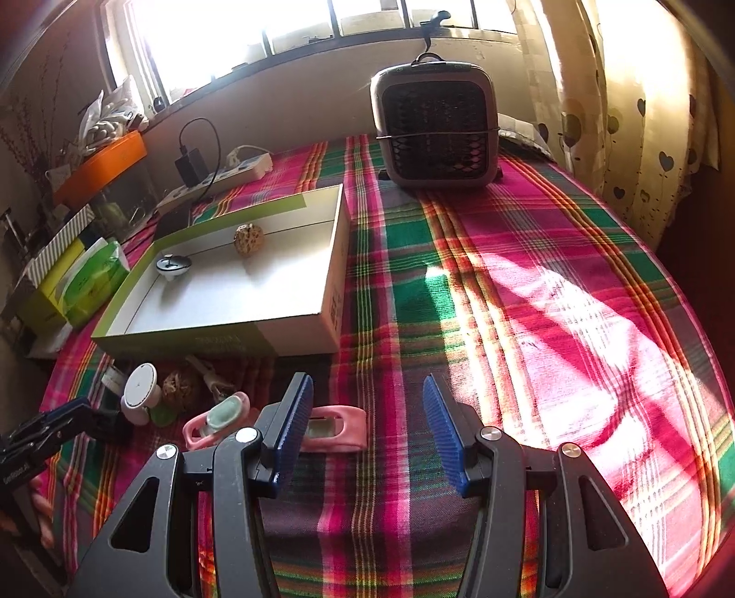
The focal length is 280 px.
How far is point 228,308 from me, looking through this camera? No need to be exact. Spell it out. twenty centimetres
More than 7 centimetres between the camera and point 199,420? yes
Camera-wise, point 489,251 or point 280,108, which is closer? point 489,251
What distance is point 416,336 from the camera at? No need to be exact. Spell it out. sixteen centimetres
